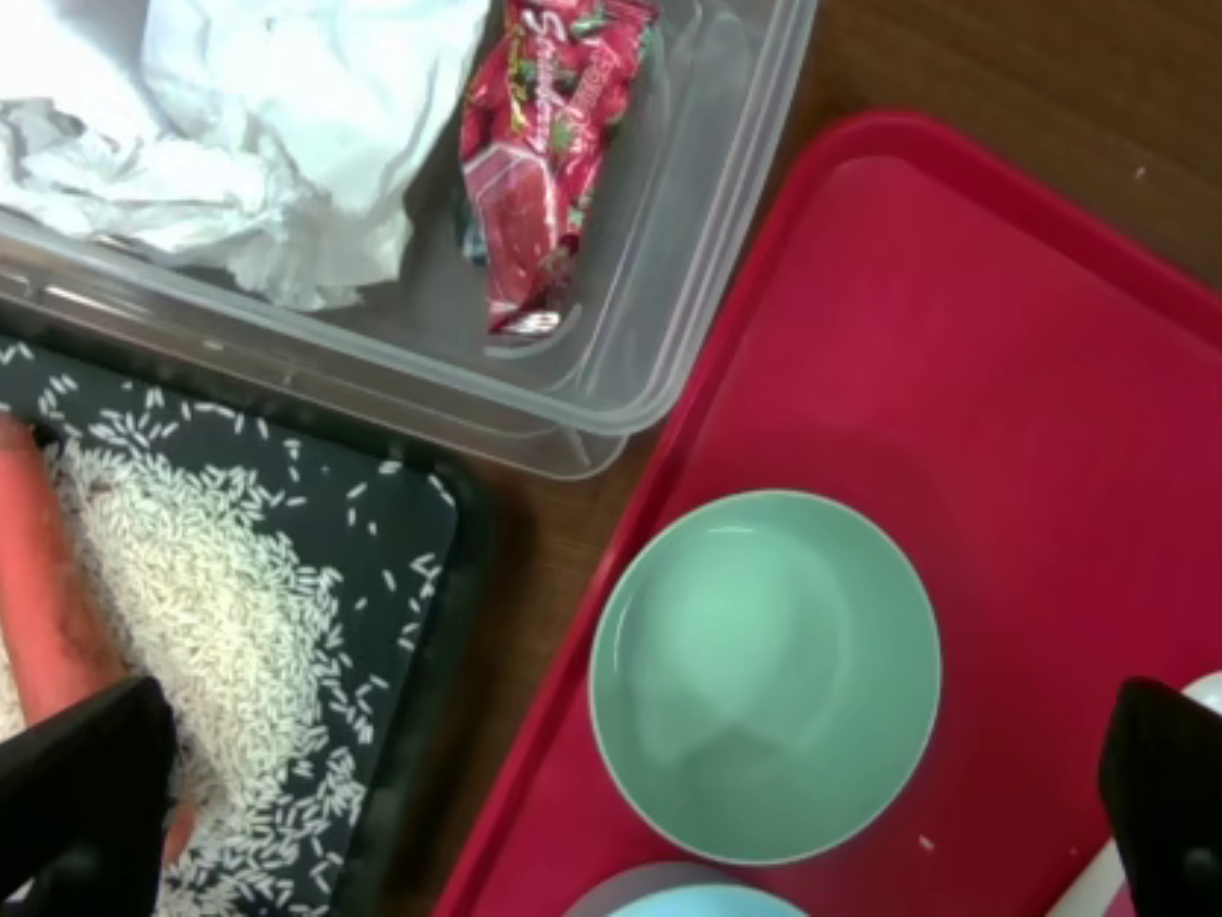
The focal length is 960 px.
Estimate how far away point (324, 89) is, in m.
0.303
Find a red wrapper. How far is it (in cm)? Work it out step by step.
Pixel: (544, 98)
Endpoints: (463, 133), (598, 176)
Span in pixels = sqrt((598 - 463)^2 + (176 - 133)^2) = 142 px
Physical span ≈ 4.7 cm
Distance from the camera = focal length * physical span / span in pixels = 960 * 4.7 / 142 = 31.8 cm
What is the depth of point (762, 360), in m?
0.360
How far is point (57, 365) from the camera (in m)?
0.306
